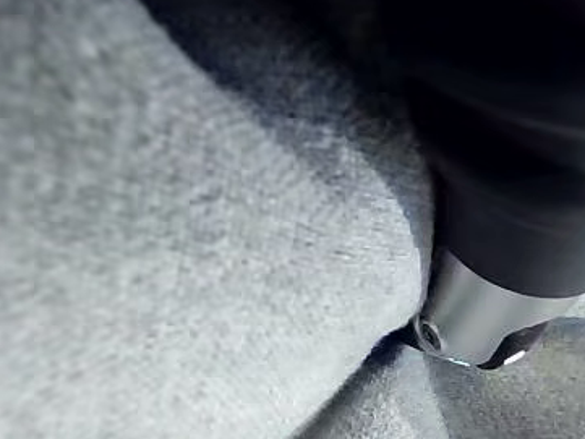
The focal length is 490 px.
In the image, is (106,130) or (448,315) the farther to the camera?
(448,315)

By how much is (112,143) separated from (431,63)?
3.8 centimetres

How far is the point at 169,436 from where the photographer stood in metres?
0.06

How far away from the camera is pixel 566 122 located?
0.05m

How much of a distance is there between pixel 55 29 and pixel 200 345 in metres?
0.04

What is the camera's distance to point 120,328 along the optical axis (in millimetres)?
57

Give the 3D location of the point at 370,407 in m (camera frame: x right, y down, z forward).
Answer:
(0.013, 0.032, 0.082)

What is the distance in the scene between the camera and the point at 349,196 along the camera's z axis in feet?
0.21

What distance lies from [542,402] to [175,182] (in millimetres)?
85

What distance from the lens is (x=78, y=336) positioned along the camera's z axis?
0.06 meters

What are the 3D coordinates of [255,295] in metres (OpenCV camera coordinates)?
(-0.005, 0.010, 0.064)

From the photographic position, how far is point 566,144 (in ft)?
0.18

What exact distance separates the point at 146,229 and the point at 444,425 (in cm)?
7.1

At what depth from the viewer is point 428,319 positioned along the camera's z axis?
0.08 metres

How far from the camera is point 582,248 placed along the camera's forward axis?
6.5 centimetres

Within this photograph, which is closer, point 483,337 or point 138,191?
point 138,191

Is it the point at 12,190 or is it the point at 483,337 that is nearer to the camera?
the point at 12,190

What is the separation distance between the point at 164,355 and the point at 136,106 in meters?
0.03

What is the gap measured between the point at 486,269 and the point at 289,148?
0.03 m

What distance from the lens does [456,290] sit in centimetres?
7.4

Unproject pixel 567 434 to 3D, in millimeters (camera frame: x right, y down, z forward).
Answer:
(53, 42, 90)
